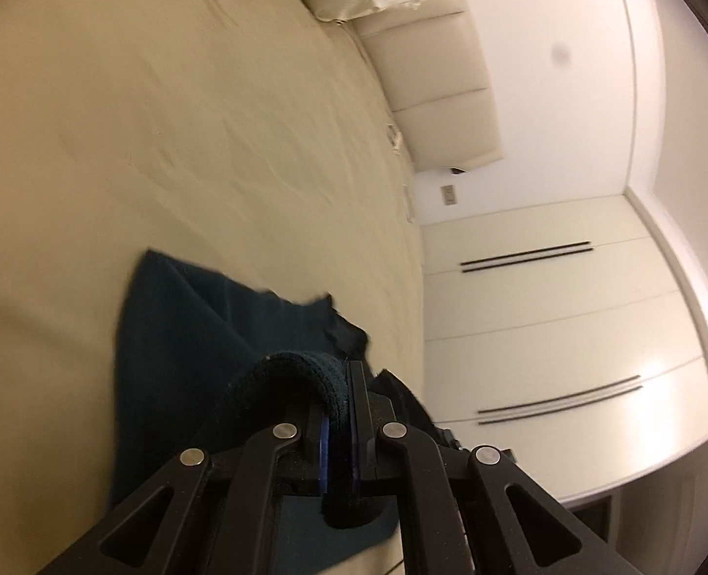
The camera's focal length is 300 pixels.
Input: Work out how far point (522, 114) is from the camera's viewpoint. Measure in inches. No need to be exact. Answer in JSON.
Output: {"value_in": 56}
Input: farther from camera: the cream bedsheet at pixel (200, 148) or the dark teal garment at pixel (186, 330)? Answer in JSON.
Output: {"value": "cream bedsheet"}
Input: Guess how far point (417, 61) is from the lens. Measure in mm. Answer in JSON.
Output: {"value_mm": 1135}
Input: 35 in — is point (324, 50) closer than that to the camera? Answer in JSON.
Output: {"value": true}
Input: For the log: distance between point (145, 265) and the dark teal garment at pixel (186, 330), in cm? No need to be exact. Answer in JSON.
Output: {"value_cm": 5}
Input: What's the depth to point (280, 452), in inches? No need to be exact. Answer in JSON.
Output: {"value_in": 3}
